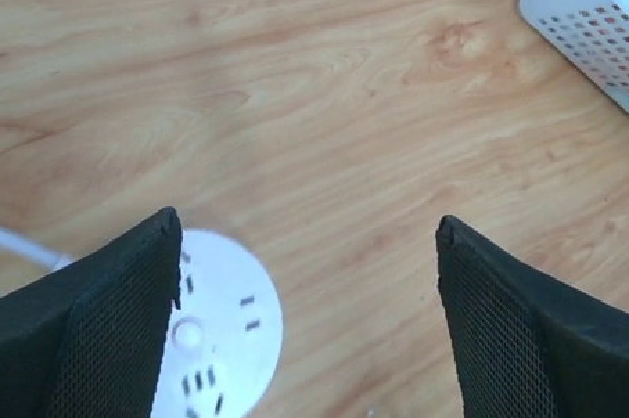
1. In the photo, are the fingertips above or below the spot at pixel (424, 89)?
In the photo, the fingertips are below the spot at pixel (424, 89).
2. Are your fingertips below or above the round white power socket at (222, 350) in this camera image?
In the camera image, the fingertips are above the round white power socket at (222, 350).
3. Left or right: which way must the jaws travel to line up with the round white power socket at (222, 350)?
Left, I think.
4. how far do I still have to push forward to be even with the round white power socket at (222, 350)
Close to 2.8 cm.
